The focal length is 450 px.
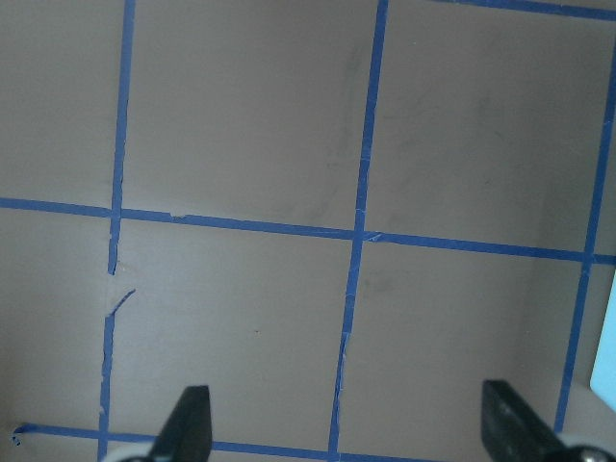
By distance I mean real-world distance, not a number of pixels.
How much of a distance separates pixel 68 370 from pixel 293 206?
29.4cm

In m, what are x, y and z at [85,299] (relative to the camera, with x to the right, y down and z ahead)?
(-0.233, 0.071, 0.463)

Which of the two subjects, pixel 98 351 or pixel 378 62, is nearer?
pixel 378 62

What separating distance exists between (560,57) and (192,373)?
0.493 m

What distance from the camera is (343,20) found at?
0.434 meters

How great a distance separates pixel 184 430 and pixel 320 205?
0.348 m

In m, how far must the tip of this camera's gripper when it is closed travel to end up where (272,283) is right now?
0.307

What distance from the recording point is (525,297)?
46.6 cm

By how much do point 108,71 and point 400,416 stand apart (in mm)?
464

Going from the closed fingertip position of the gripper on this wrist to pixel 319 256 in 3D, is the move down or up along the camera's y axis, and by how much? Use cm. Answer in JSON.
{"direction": "up", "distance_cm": 3.1}

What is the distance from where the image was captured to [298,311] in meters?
0.466

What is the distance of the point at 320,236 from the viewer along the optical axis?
0.458 metres

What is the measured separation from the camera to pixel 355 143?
448mm

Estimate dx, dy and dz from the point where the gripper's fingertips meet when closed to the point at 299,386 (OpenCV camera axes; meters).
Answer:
(-0.023, 0.107, 0.315)

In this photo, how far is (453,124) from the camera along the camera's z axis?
44.6 cm

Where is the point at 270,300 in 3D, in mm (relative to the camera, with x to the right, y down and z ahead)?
(-41, 72, 465)

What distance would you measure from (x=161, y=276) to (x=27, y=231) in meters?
0.143

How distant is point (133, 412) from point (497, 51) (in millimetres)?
527

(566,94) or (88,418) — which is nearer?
(566,94)

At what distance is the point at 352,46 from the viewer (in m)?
0.437

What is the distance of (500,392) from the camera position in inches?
5.26

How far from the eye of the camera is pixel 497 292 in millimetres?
465

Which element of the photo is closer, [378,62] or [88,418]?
[378,62]

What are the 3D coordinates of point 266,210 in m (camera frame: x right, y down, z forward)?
(-0.045, -0.021, 0.454)

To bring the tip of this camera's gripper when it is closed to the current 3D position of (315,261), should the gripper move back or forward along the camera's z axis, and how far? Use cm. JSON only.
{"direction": "forward", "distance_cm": 30.1}
